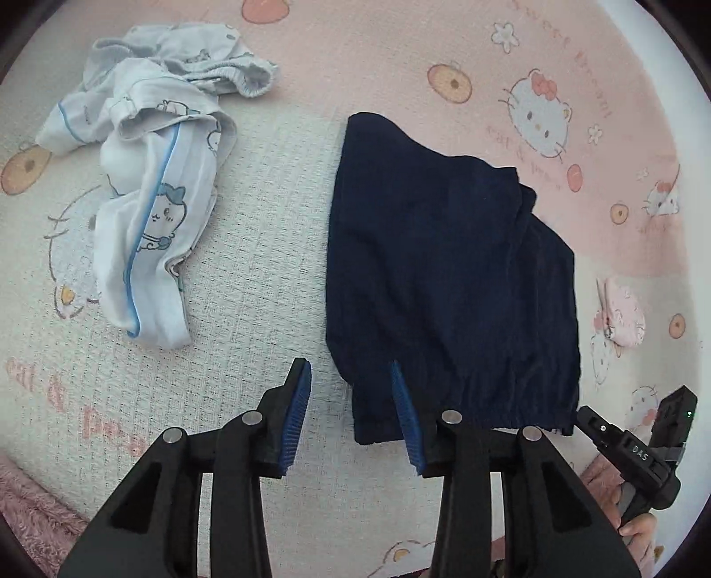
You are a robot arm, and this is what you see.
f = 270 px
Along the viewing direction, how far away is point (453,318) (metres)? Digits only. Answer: 0.186
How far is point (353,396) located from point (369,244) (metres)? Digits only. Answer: 0.096
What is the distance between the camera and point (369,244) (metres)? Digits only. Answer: 0.178
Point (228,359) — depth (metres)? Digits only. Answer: 0.133
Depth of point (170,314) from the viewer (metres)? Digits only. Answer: 0.123
